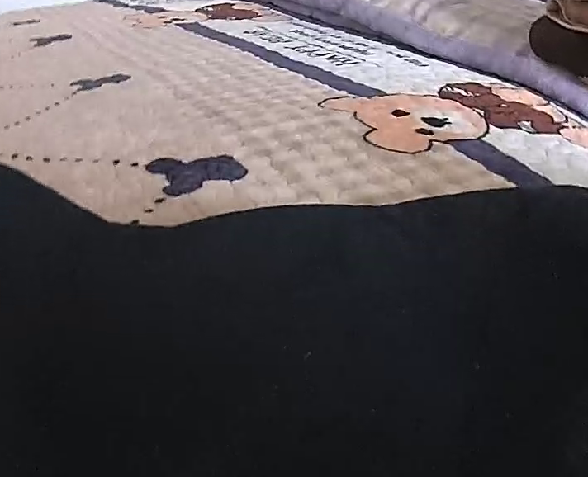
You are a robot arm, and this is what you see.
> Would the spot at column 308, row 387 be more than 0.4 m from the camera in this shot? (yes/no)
no
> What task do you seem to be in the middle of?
It may involve handling fabric, but the exact task isn't clear.
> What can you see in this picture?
A large piece of black fabric fills the foreground, with a tan and white quilted cover printed with cartoon designs behind it.
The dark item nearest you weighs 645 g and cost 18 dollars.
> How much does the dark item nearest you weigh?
It weighs 645 g.
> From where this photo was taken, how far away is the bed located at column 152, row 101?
Its depth is about 0.515 m.
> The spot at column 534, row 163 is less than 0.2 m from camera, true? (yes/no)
no
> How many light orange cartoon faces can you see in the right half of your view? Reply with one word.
One
